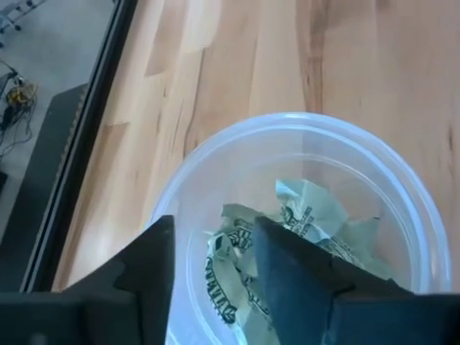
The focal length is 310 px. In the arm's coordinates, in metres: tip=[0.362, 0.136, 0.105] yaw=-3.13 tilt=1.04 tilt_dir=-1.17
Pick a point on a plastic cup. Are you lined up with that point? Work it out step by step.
Plastic cup: pixel (291, 145)
Going straight down, the gripper lands at: (296, 284)
Error right in the image ~ 0.029 m
Error up in the image ~ 0.035 m
Image right, in the arm's axes = (cos(yaw), sin(yaw)) = (cos(-3.13), sin(-3.13)) = (-1.000, -0.012)
Image up, in the arm's axes = (-sin(yaw), cos(yaw)) = (0.012, -1.000)
Move = error right * image right + error up * image up = 0.029 * (-1.000, -0.012) + 0.035 * (0.012, -1.000) = (-0.029, -0.035) m
Target = tip + move = (0.362, 0.136) + (-0.029, -0.035) = (0.333, 0.101) m
Distance to move = sqrt((-0.029)**2 + (-0.035)**2) = 0.045 m
Lined up (within 0.02 m)? 0.045 >= 0.02, so no
